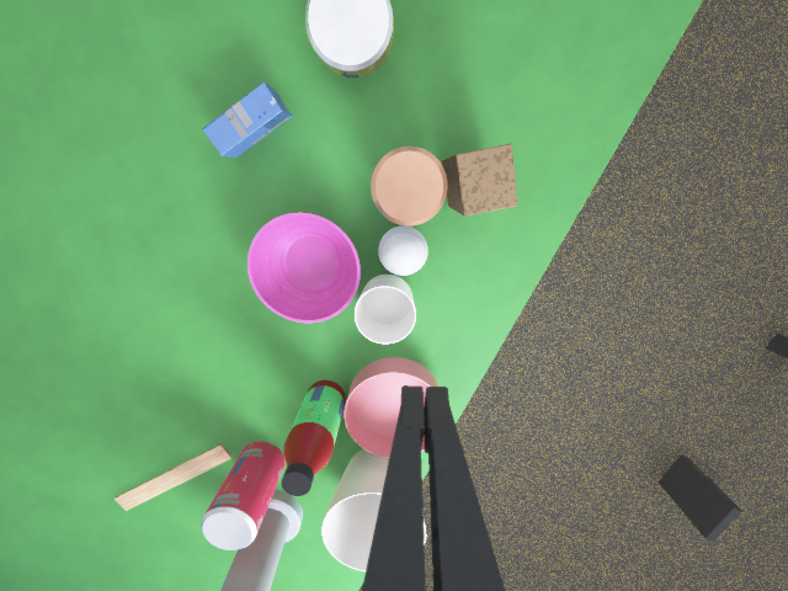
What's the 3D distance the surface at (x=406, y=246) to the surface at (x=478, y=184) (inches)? 4.3
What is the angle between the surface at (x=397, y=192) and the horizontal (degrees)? 0
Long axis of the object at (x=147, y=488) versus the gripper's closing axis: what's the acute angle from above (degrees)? 31
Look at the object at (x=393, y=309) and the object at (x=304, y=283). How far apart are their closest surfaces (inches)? 0.2
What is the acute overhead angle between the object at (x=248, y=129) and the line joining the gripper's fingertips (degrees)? 33
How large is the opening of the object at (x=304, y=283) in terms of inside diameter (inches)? 4.7
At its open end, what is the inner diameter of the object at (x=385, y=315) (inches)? 2.6
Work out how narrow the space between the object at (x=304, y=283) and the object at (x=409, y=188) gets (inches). 2.0
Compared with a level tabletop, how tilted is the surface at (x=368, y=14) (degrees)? 0
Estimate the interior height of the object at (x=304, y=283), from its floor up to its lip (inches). 1.6
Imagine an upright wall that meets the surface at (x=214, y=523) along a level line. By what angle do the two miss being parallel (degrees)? 90
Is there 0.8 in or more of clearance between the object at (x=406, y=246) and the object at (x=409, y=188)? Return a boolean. false
